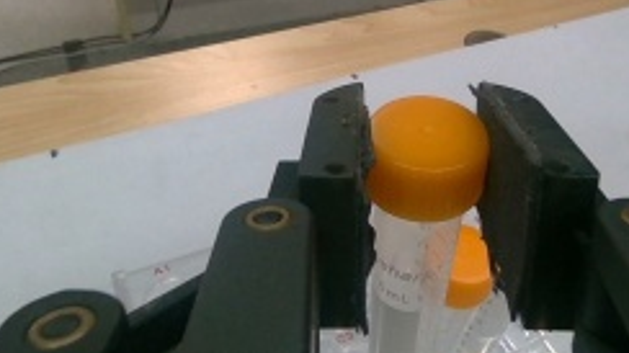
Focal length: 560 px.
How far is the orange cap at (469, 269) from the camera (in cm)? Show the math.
Actual size: about 2.1 cm
Endpoints: (469, 228), (469, 307)
Size in the image = 307 - 228 = 79 px
Depth = focal length * actual size / size in the image = 560 * 2.1 / 79 = 14.9 cm
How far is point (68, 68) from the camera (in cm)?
144.7
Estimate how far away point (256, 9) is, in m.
1.756
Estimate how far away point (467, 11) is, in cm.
53.4
